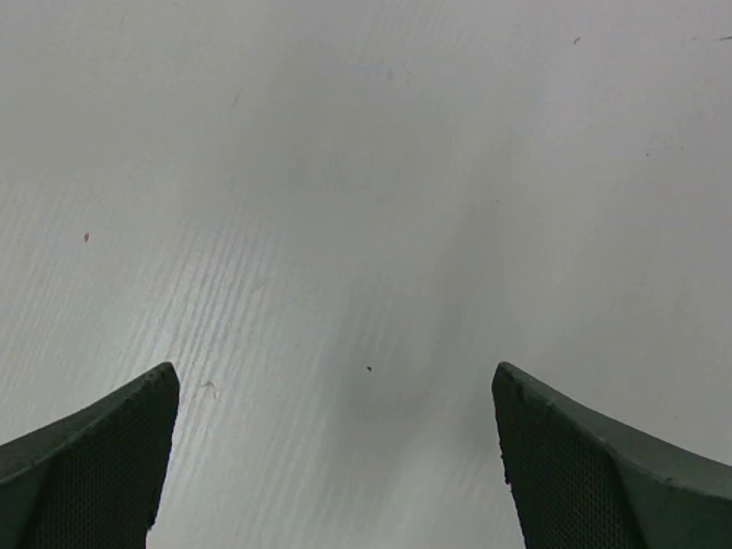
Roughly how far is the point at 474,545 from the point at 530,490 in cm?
11.9

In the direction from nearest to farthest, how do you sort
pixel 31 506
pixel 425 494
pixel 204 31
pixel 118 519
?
pixel 31 506 < pixel 118 519 < pixel 425 494 < pixel 204 31

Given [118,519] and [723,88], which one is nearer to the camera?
[118,519]

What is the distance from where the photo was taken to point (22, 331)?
9.33 inches

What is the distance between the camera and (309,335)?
0.232 m

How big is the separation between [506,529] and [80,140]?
24.1cm

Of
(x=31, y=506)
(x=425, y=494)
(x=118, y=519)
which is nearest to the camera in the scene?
(x=31, y=506)

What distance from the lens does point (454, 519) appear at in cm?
22.4

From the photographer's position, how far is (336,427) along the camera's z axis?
0.229 m

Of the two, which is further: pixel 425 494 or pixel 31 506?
pixel 425 494

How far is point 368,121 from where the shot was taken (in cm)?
24.0

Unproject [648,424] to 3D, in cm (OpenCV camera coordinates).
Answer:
(11.0, 5.9, 22.4)

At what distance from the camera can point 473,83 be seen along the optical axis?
0.240m

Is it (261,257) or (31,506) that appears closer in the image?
(31,506)

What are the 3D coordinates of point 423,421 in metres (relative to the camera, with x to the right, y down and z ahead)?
(0.023, 0.059, 0.228)

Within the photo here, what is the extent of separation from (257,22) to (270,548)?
0.724ft

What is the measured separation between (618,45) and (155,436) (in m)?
0.229

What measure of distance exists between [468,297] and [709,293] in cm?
9.4

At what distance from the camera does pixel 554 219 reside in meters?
0.233

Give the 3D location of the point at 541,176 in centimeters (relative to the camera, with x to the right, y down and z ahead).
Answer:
(7.1, -3.9, 23.5)

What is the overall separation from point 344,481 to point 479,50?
185 mm

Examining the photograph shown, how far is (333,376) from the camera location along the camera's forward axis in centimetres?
23.1

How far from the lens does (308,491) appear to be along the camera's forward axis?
227 millimetres
